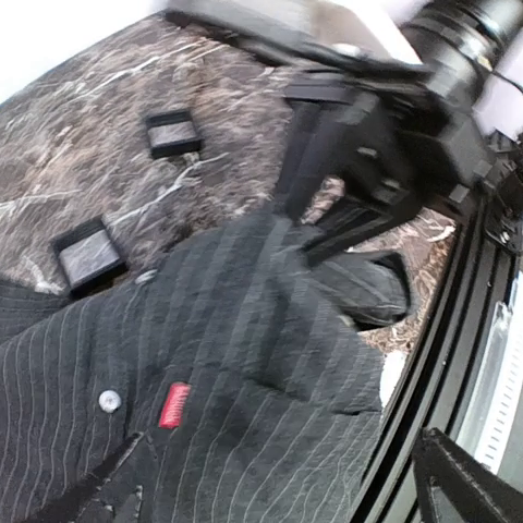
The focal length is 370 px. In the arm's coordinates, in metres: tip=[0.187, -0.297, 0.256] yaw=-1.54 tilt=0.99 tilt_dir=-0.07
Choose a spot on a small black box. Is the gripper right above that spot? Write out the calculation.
Small black box: pixel (89, 256)
Where the gripper would land: (235, 466)
Offset right in the image ~ -0.164 m
Offset up in the image ~ 0.197 m
Image right, in the arm's axes = (cos(yaw), sin(yaw)) = (cos(-1.54), sin(-1.54)) = (0.031, -1.000)
Image up, in the arm's axes = (-sin(yaw), cos(yaw)) = (1.000, 0.031)
Move = offset right * image right + offset up * image up = -0.164 * (0.031, -1.000) + 0.197 * (1.000, 0.031) = (0.192, 0.170) m
Goal = tip + move = (0.187, -0.297) + (0.192, 0.170) = (0.379, -0.127) m
Distance to move = sqrt(0.192**2 + 0.170**2) = 0.256 m
Lined up (within 0.02 m)? 0.256 >= 0.02, so no
